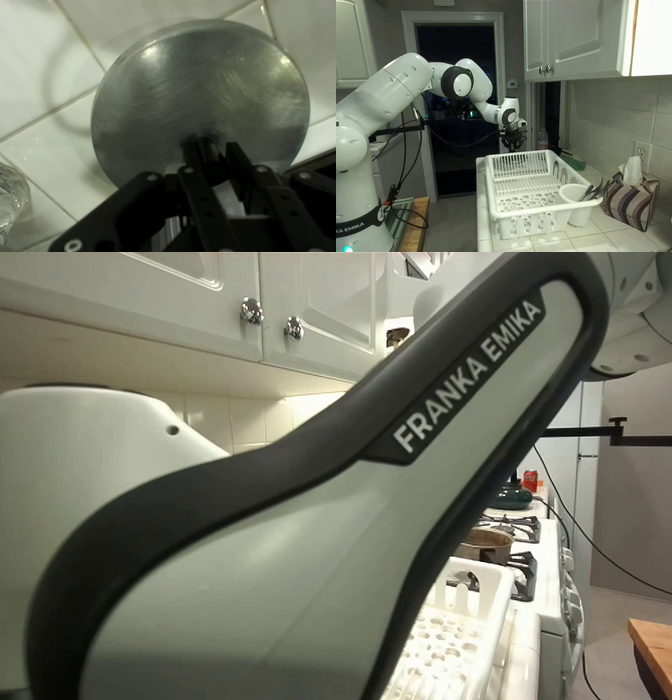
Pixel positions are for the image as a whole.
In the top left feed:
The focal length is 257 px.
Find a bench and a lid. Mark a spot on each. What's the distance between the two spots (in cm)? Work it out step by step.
Bench: at (28, 39), depth ≈ 16.1 cm
Lid: at (199, 91), depth ≈ 15.6 cm
Gap across the image ≈ 11.2 cm
Depth gap = 16.1 - 15.6 = 0.5 cm
Straight-line distance = √(gap across the image² + depth gap²) = √(11.2² + 0.5²) = 11.2 cm
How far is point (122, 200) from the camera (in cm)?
10.4
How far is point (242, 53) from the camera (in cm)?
14.6
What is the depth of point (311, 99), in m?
0.195
